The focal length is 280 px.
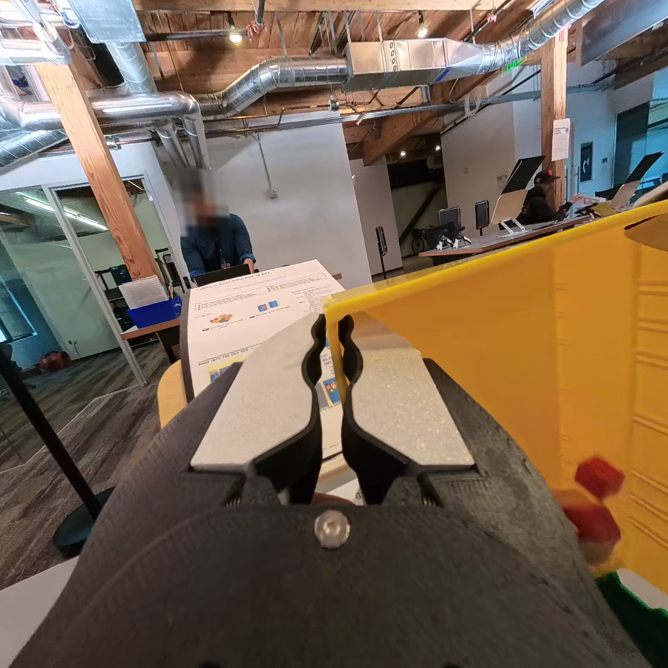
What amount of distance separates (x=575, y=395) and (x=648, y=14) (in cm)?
491.5

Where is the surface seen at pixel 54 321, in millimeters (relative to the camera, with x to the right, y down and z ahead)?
(-4522, -194, 4539)

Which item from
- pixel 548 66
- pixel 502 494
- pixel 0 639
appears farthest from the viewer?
pixel 548 66

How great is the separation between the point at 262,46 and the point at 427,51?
73.48 inches

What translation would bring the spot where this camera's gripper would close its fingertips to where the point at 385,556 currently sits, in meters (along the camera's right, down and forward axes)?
(0.008, 0.046, -0.097)

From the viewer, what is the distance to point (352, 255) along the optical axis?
16.018ft

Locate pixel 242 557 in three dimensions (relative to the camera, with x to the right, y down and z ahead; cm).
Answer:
(-1.5, 3.6, 4.5)

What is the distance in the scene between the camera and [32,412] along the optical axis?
1318 mm

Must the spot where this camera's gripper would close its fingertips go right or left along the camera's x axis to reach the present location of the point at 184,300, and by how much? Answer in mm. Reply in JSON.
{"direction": "left", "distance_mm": 292}

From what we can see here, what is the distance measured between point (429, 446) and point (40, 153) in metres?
4.445

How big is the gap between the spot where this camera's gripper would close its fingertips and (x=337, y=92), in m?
4.721

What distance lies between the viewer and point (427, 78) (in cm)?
319.0

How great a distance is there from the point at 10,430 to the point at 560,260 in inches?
190.97

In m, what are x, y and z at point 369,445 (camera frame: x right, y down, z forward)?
(0.009, 0.027, 0.068)

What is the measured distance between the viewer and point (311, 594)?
4.2cm

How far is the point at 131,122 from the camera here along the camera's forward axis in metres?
2.309

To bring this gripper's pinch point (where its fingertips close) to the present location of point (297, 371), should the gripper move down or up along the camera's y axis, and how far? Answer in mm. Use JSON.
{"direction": "down", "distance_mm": 22}

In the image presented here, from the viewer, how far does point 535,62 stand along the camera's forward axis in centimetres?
450.5

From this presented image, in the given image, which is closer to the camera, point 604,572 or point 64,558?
point 604,572

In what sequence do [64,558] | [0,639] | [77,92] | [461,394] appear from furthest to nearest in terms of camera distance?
[77,92] > [64,558] > [0,639] > [461,394]

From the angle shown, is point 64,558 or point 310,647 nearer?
point 310,647

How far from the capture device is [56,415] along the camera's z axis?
10.828 ft

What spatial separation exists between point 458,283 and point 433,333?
38mm

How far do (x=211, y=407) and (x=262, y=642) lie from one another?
50 millimetres

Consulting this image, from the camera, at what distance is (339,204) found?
4.645 meters

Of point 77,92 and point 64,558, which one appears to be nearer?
point 64,558

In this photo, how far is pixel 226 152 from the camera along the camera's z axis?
3.954m
